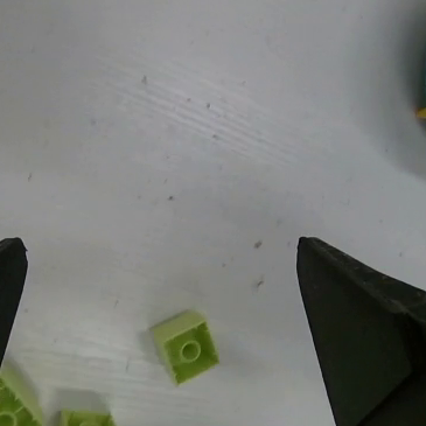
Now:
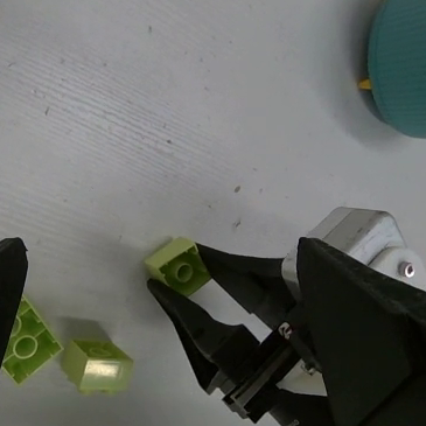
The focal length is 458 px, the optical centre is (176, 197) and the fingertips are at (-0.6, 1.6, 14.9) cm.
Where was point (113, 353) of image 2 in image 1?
out of view
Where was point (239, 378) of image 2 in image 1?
out of view
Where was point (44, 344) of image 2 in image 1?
[24, 422]
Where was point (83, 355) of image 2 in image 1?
out of view
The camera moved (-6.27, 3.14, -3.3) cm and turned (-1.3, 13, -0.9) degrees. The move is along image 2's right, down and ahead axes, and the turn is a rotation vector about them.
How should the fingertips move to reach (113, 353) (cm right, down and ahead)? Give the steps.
Same point in image 1: out of view, so can't triangulate
Depth by eye: about 28.2 cm
Right of the camera = (x - centre x) * depth / focal length = (113 - 176) * 28.2 / 458 = -3.9 cm
Down from the camera = (y - centre y) * depth / focal length = (353 - 197) * 28.2 / 458 = 9.6 cm
Offset = (right, down, depth) - fingertips = (-3.9, 9.6, 28.2) - (-0.6, 1.6, 14.9) = (-3.3, 8.0, 13.3) cm
Between the fingers? no
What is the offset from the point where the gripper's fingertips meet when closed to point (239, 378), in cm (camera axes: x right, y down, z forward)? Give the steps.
Same point in image 1: out of view, so can't triangulate
Depth by eye: about 20.8 cm
Right of the camera = (x - centre x) * depth / focal length = (239 - 176) * 20.8 / 458 = 2.9 cm
Down from the camera = (y - centre y) * depth / focal length = (378 - 197) * 20.8 / 458 = 8.2 cm
Offset = (right, down, depth) - fingertips = (2.9, 8.2, 20.8) - (-0.6, 1.6, 14.9) = (3.5, 6.6, 5.9) cm
Between the fingers? no
